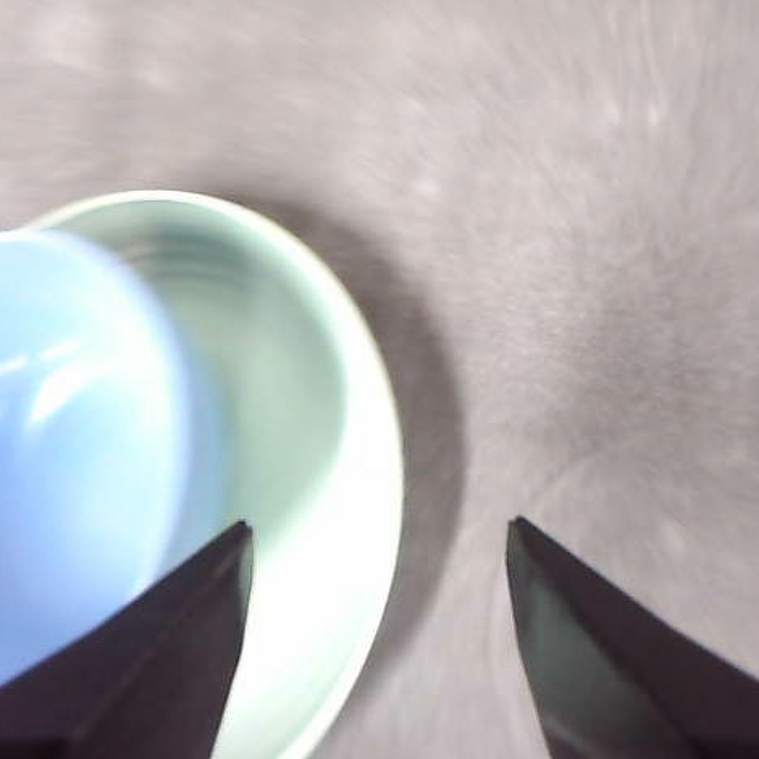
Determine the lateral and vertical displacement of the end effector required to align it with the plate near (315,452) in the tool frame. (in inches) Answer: Left: 0.8 in / down: 1.4 in
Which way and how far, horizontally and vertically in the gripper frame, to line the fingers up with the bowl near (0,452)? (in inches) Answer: Left: 5.2 in / down: 1.9 in
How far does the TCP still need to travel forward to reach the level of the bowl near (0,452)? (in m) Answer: About 0.123 m
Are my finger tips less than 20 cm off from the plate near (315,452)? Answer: Yes
